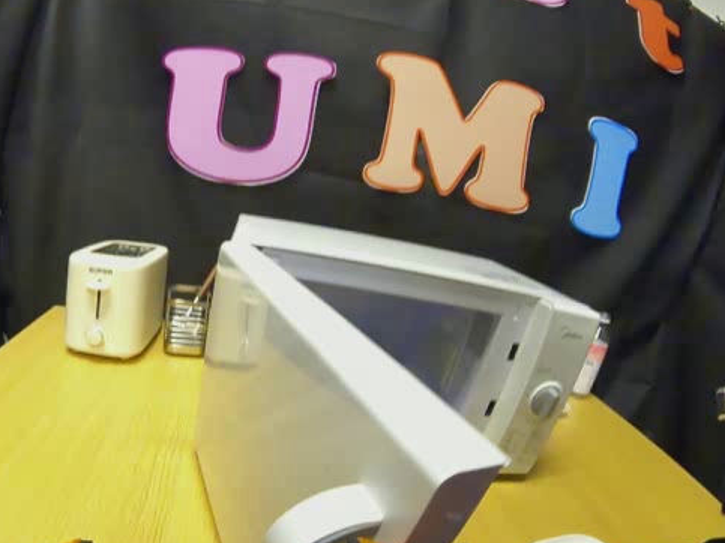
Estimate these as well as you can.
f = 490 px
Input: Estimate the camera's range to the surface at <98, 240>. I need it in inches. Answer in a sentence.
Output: The distance from the camera to the surface at <98, 240> comes out to 31.1 in.
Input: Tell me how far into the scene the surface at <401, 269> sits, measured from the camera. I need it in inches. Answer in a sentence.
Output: The depth of the surface at <401, 269> is 18.4 in.
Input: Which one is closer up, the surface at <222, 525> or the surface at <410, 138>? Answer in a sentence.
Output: Between the surface at <222, 525> and the surface at <410, 138>, the lens is nearest to the surface at <222, 525>.
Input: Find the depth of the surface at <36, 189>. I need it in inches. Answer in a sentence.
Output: The range from the camera to the surface at <36, 189> is 28.3 in.
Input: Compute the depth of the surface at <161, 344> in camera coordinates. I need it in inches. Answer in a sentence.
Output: The distance between the lens and the surface at <161, 344> is 28.3 in.
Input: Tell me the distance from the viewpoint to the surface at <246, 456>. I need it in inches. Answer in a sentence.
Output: From where the picture was taken, the surface at <246, 456> is about 11.2 in away.
